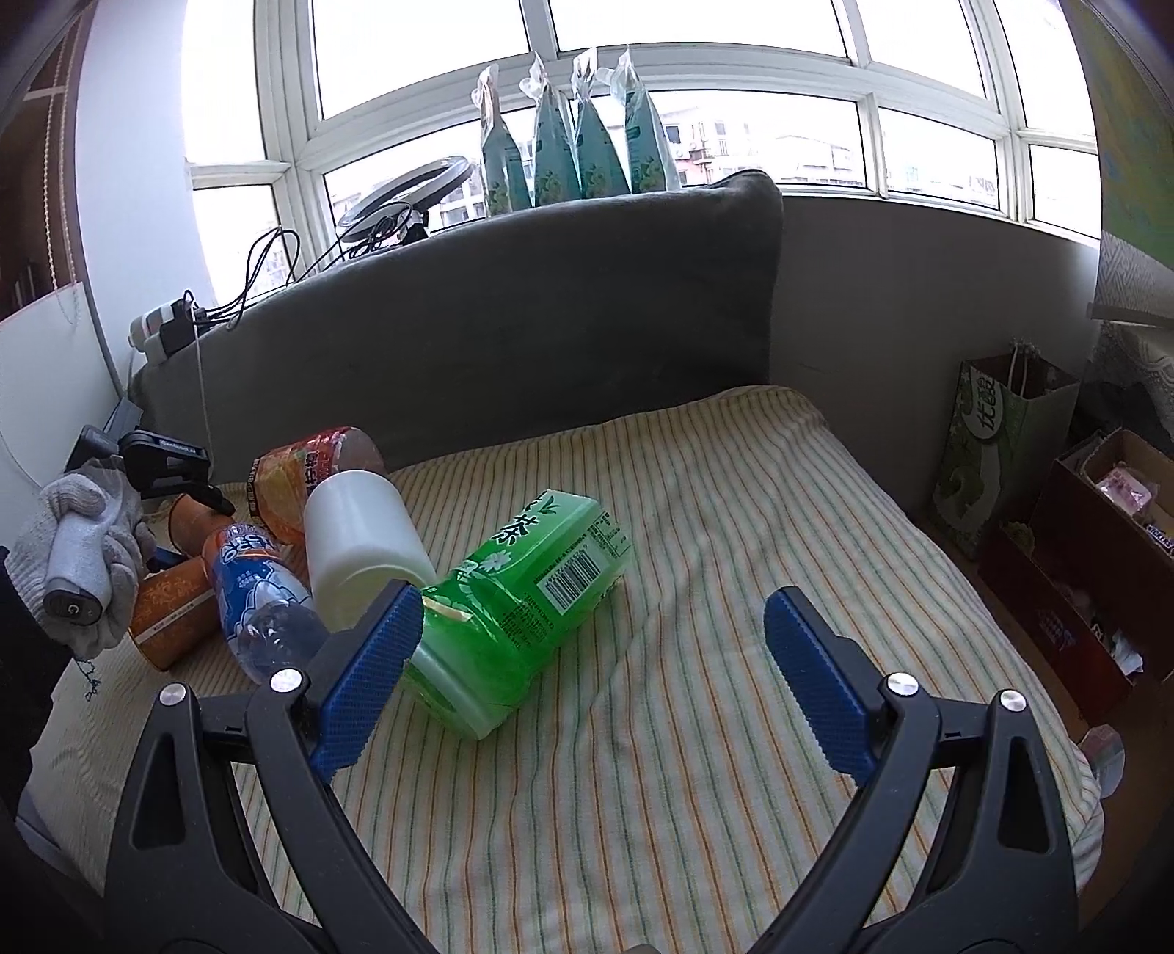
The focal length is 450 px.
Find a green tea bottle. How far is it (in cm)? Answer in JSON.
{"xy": [522, 595], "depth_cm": 17.8}
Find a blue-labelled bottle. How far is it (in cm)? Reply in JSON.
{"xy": [255, 585], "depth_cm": 18.9}
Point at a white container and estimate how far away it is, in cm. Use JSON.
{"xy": [365, 544], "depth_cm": 20.3}
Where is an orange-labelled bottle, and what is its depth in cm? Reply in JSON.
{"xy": [307, 470], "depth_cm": 27.2}
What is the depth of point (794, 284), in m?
0.38
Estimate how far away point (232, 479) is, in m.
0.44
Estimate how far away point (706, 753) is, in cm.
15.2
